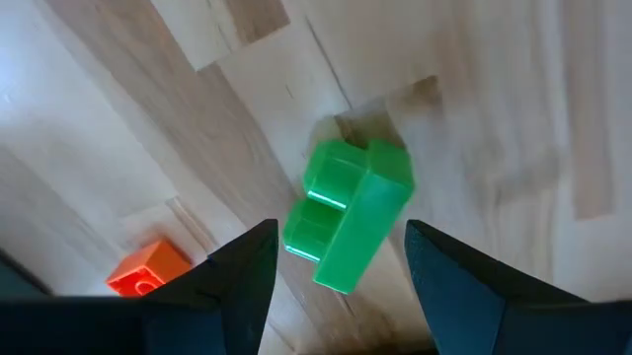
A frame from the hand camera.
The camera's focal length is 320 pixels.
Would the red-orange block at x=156, y=264 be right of centre in a horizontally flipped copy of this image?
Answer: yes
Would pulling the bright green block at x=358, y=183 toward the red-orange block at x=156, y=264 mean dragging it to the left in the image?
Answer: yes
